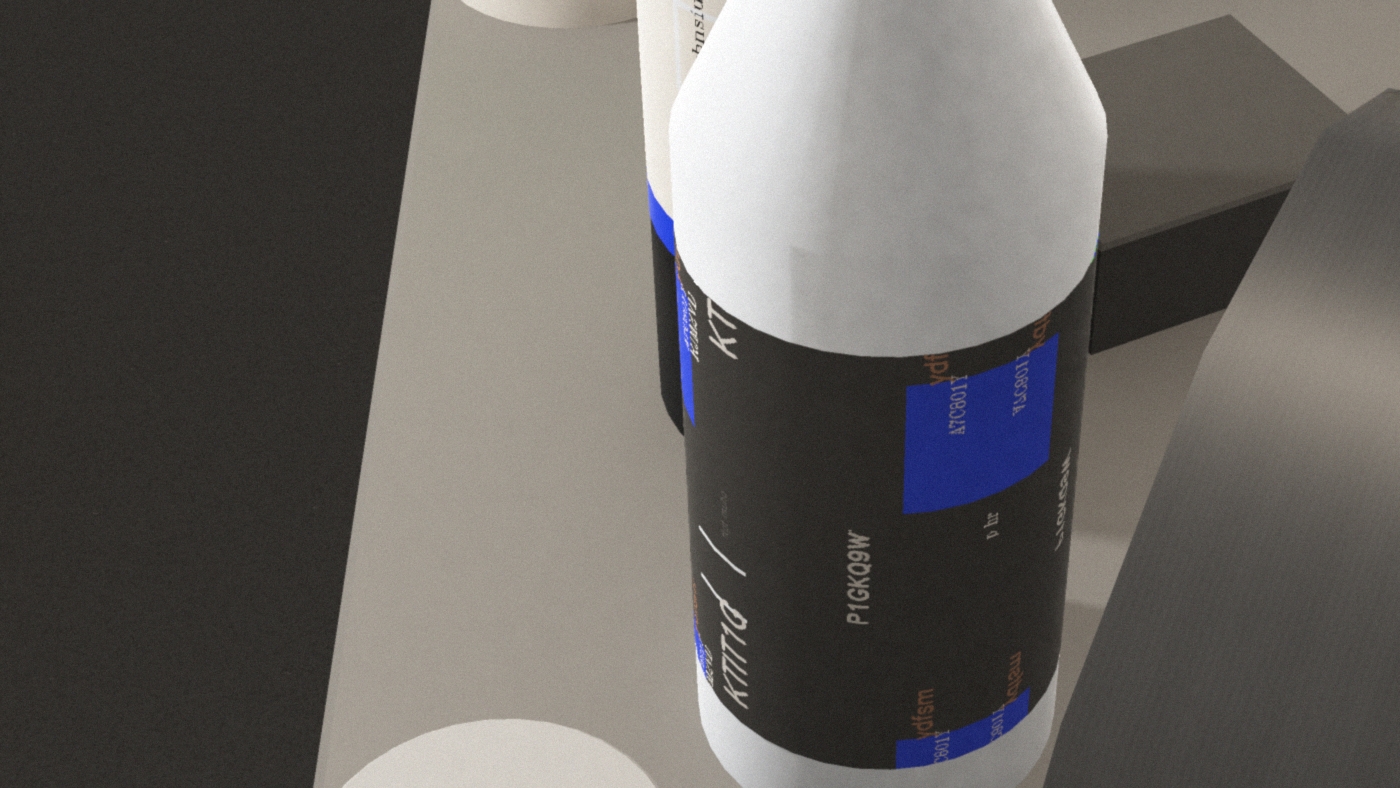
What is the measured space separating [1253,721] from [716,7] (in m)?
0.240

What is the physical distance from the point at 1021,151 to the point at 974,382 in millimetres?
31

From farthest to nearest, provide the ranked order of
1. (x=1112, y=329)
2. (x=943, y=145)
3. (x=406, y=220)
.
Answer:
(x=406, y=220) > (x=1112, y=329) > (x=943, y=145)

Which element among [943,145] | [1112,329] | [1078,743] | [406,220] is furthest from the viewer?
[406,220]

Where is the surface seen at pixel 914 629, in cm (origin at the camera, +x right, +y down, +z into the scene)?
(2.9, 3.2, 33.1)

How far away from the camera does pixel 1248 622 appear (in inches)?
5.27

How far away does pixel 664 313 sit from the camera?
1.359ft

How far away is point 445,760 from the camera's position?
11.79 inches

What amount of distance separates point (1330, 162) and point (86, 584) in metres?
1.544

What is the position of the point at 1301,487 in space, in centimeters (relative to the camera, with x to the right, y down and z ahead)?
(3.3, 0.5, 13.6)

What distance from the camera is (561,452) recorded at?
1.392 ft

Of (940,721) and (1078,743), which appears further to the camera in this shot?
(940,721)

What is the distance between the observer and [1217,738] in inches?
5.19

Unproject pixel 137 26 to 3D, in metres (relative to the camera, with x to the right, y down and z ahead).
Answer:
(-0.488, -0.319, 2.133)

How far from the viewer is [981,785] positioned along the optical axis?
358mm

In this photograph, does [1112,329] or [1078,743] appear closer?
[1078,743]

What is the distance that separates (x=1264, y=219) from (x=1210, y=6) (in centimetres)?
10.1

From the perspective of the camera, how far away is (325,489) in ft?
5.533

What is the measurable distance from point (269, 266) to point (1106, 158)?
1.490m

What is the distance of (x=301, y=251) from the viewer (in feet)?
6.190

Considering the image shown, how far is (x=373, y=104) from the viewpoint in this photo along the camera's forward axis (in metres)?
2.032

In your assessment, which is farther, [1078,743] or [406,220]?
[406,220]

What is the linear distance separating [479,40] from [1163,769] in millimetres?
408
